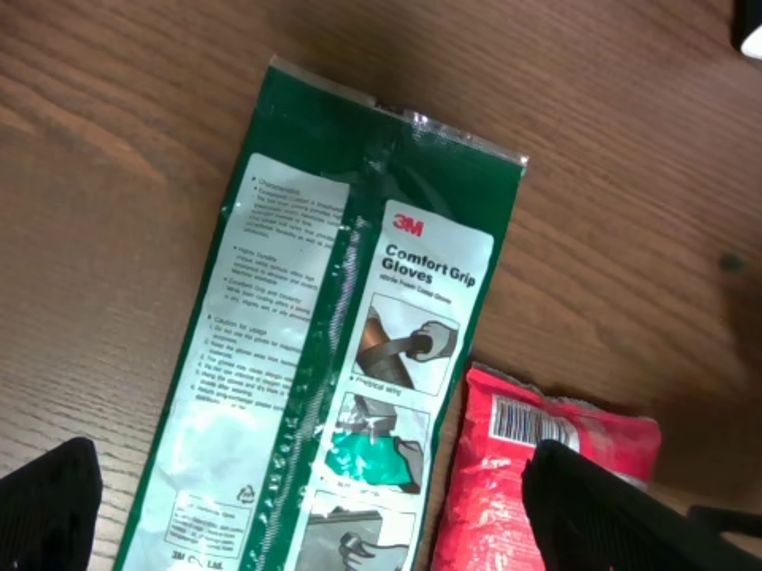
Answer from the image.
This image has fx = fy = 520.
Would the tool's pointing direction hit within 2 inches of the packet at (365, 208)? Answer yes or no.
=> yes
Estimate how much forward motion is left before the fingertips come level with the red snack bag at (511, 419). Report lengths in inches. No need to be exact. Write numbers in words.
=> five inches
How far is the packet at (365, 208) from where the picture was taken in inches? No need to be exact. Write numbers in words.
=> ten inches
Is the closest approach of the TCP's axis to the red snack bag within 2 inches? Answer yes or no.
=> no
